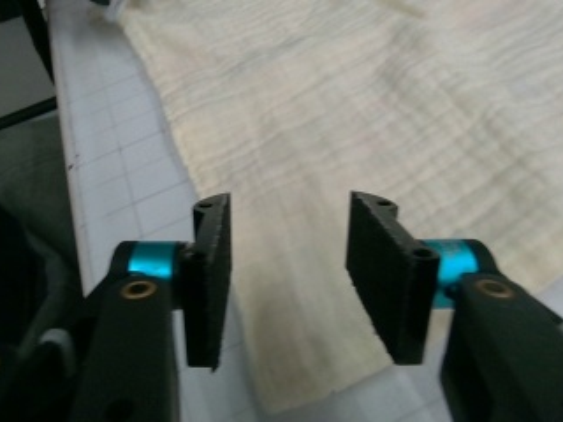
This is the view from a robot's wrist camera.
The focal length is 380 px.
In this picture, how far from the camera is pixel (500, 72) (millimetres)? Answer: 187 millimetres
Is pixel (537, 312) further back in the scene than pixel (46, 243)? Answer: no
What's the depth to pixel (159, 341) (millimetres)? Answer: 54 millimetres
In terms of distance to the camera, which is greater: pixel (39, 257) or pixel (391, 44)? Answer: pixel (39, 257)
If you stretched a string from pixel (537, 312) straight to pixel (391, 44), how long would it be (millimetres)? Answer: 181 millimetres
